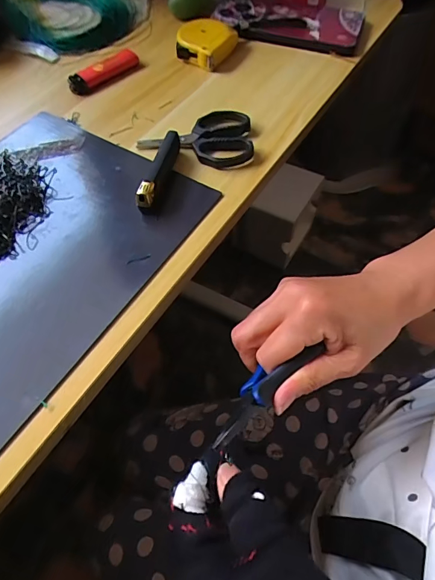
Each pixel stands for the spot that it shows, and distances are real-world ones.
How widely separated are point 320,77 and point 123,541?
0.546m

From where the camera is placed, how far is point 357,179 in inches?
59.70

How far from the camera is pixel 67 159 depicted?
34.6cm

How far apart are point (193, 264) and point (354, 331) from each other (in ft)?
0.391

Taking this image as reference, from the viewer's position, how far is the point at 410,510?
32.1cm

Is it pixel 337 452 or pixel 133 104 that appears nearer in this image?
pixel 133 104

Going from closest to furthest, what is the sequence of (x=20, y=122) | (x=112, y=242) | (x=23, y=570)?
(x=112, y=242)
(x=20, y=122)
(x=23, y=570)

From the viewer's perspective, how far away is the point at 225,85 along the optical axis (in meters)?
0.406

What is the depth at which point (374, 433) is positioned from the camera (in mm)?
422

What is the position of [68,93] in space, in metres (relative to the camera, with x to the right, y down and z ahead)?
(-0.143, -0.189, 0.393)

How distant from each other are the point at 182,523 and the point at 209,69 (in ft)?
1.314

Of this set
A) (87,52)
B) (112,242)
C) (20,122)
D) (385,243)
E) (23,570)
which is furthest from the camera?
(385,243)

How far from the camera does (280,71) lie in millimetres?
430

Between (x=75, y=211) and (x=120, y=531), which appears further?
(x=120, y=531)

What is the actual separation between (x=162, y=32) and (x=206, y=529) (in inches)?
18.44

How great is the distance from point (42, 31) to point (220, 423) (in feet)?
1.616

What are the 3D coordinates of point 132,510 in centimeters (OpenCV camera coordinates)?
(-10.3, 26.8, 49.6)

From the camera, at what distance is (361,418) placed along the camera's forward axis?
46.7 centimetres

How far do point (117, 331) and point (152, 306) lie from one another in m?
0.028

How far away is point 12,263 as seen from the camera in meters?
0.295

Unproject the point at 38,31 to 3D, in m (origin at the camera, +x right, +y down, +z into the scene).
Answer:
(-0.195, -0.281, 0.442)

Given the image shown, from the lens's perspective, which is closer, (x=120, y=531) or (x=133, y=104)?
(x=133, y=104)

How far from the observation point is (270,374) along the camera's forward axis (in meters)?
0.275
